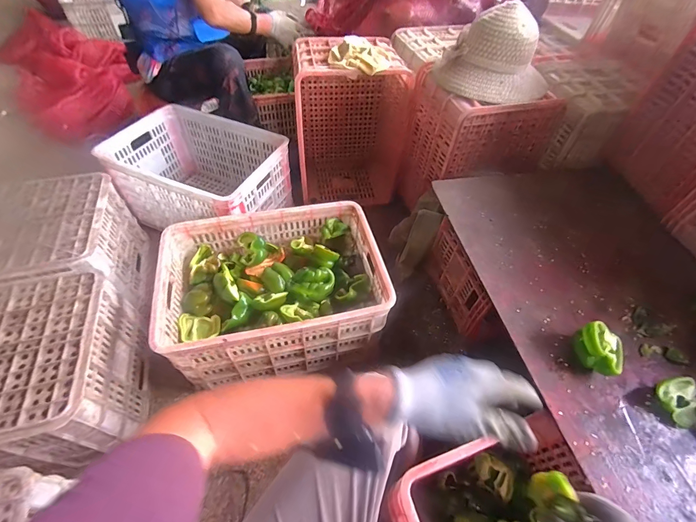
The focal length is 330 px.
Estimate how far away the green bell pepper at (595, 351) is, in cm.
57.9
